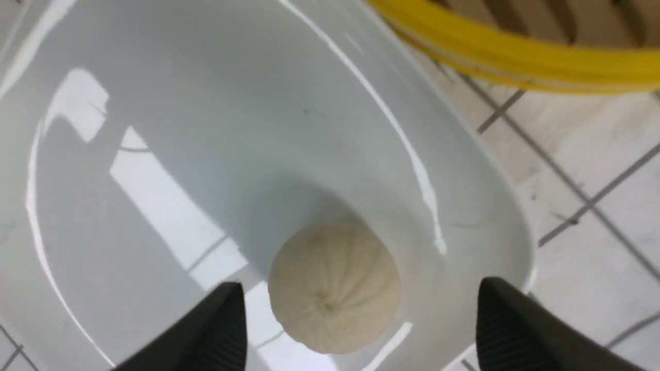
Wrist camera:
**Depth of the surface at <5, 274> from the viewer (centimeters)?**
Looks like 26.5 centimeters.

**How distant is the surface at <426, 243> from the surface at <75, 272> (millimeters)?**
About 193 millimeters.

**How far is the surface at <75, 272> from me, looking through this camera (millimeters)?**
The depth is 258 millimeters.

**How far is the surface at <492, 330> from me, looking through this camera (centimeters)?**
About 10.6 centimeters.

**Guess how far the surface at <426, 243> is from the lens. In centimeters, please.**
Somewhere near 19.6 centimeters.

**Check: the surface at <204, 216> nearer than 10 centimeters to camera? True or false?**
False.

